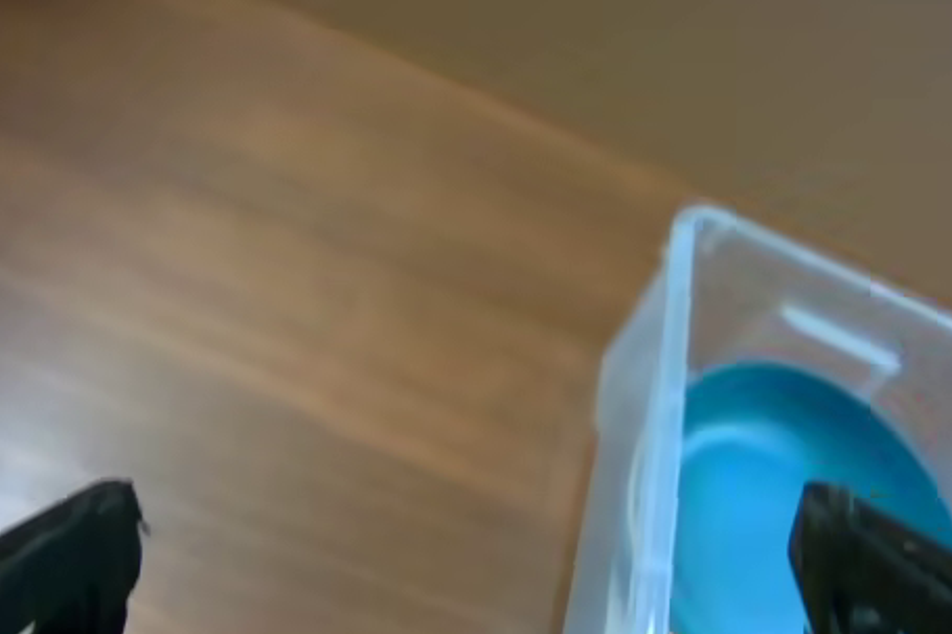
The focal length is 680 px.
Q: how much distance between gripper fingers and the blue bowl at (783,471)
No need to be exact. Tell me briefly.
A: 16 inches, roughly.
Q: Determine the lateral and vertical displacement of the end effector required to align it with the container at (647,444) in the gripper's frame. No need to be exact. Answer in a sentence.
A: The in-plane displacement from the gripper axis to the container at (647,444) amounts to 3 inches right and 5 inches down.
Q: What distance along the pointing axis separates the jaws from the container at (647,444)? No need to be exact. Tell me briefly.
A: About 6 inches along the axis.
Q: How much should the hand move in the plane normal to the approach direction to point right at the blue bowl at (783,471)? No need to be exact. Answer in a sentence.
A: In the gripper's frame, pointing the fingers straight at the blue bowl at (783,471) calls for a shift of 8 inches right and 9 inches down.
